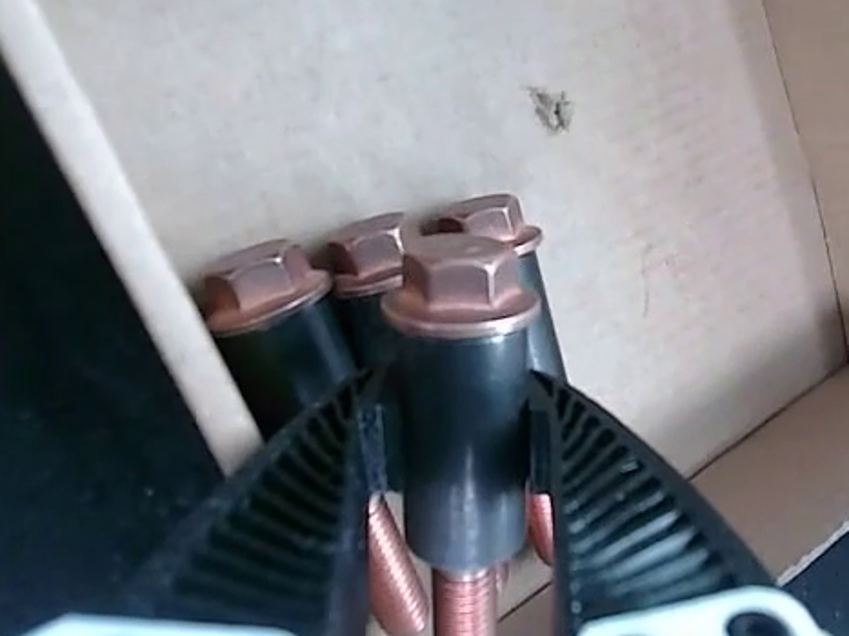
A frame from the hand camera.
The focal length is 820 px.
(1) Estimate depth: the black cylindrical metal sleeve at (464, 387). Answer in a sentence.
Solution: From where the picture was taken, the black cylindrical metal sleeve at (464, 387) is about 0.11 m away.
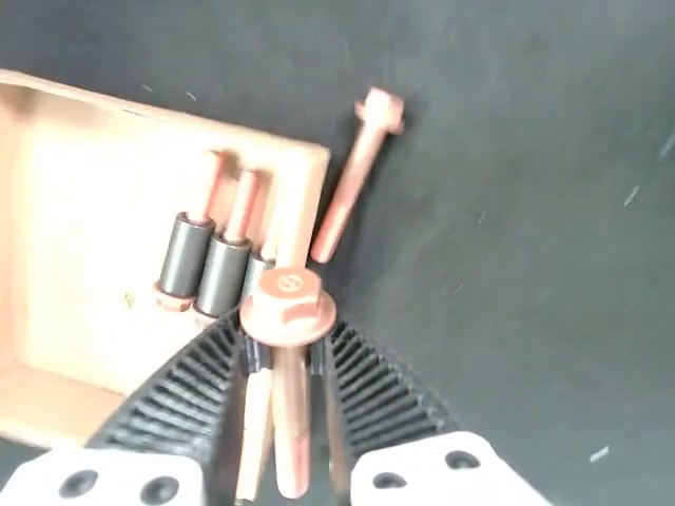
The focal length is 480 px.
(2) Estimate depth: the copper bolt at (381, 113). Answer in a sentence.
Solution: From where the picture was taken, the copper bolt at (381, 113) is about 0.18 m away.
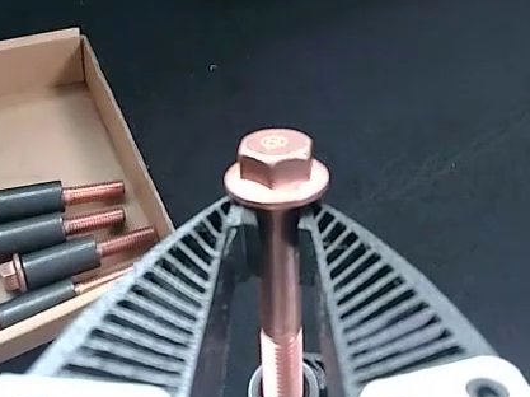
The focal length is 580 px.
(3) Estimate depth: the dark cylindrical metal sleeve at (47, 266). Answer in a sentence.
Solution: From where the picture was taken, the dark cylindrical metal sleeve at (47, 266) is about 0.27 m away.
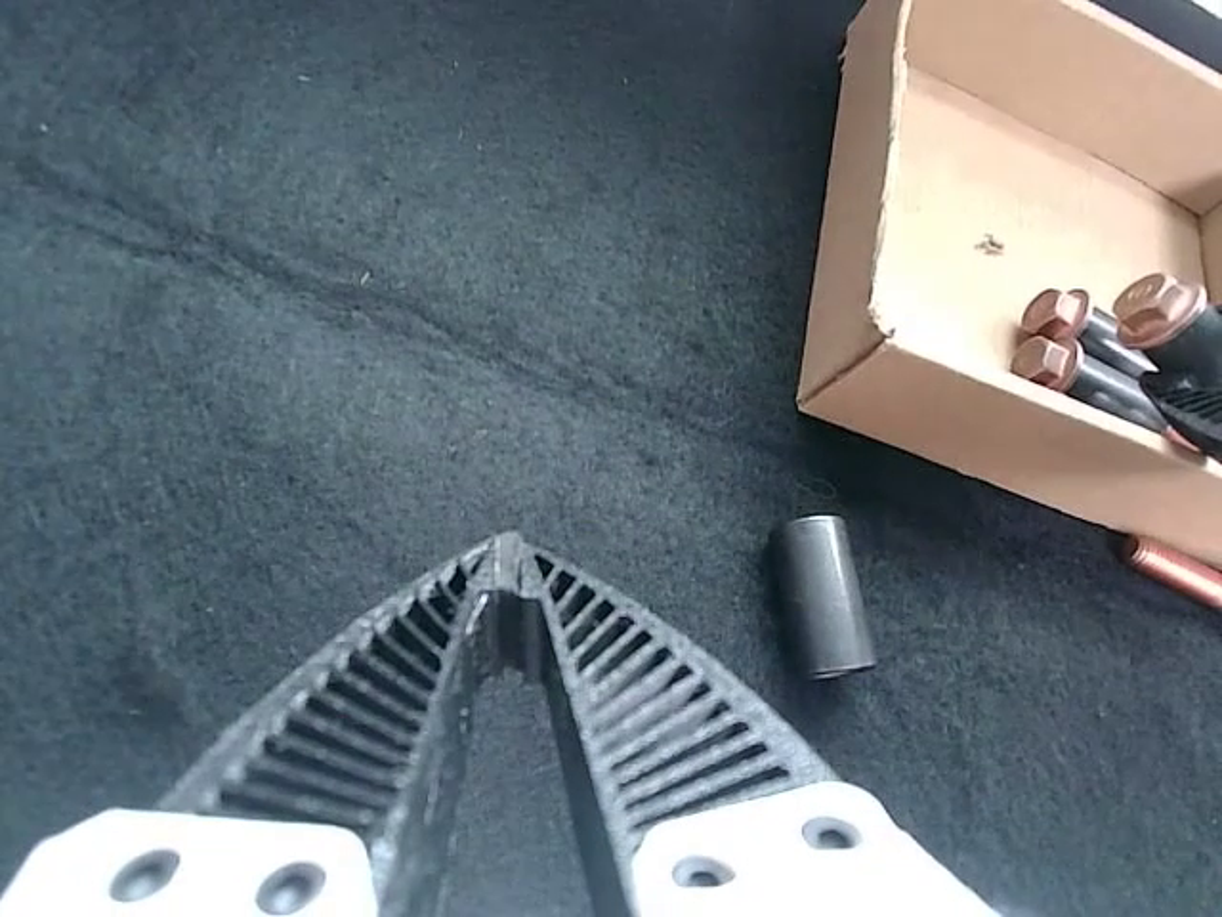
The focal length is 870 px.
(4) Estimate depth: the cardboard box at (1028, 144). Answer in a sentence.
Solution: From where the picture was taken, the cardboard box at (1028, 144) is about 0.28 m away.
